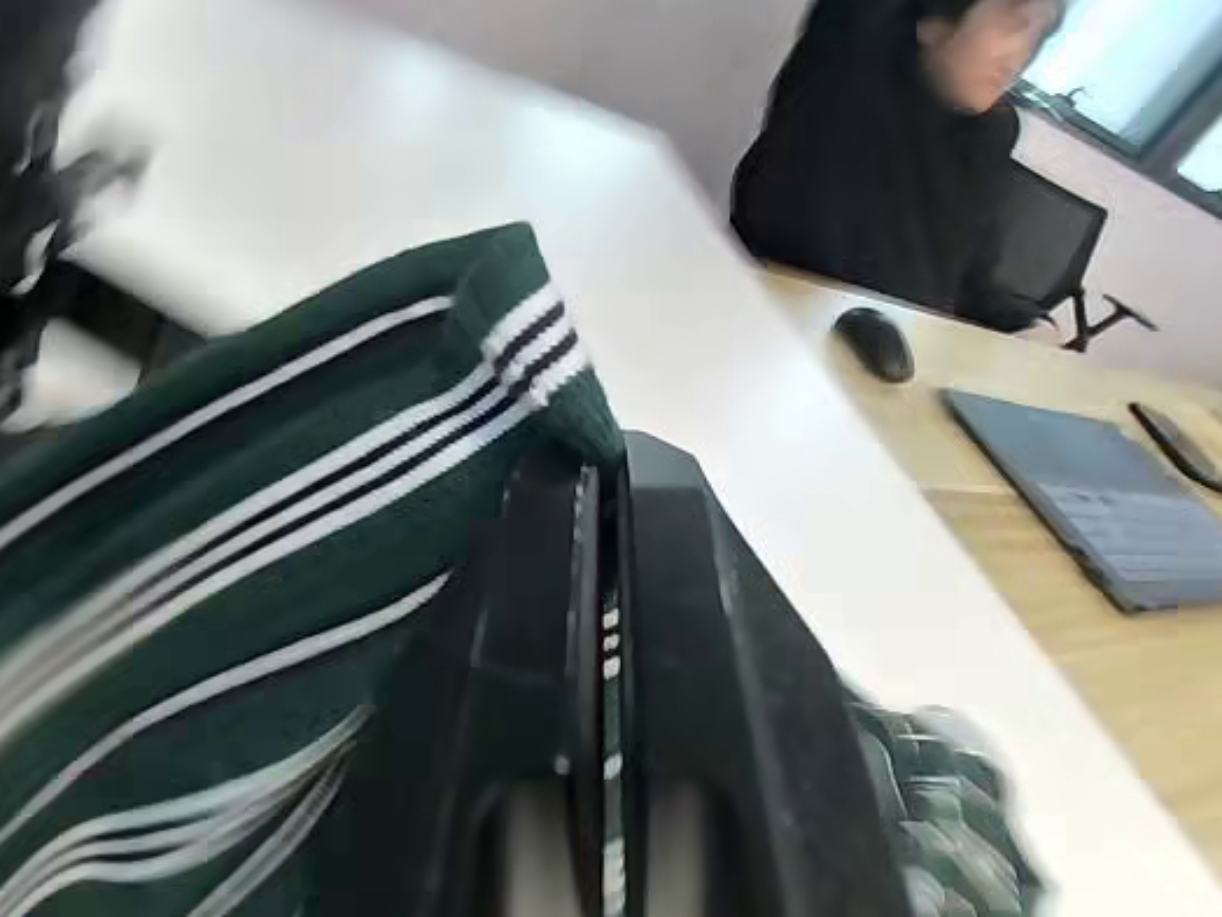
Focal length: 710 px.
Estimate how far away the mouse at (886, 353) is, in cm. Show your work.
Actual size ≈ 8.5 cm
Endpoints: (850, 310), (909, 380)
Apparent size = √((909 - 850)² + (380 - 310)²) = 92 px
Depth = focal length × actual size / apparent size = 710 × 8.5 / 92 = 65.6 cm
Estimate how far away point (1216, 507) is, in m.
0.78
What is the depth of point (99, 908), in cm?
11.6
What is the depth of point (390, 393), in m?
0.09
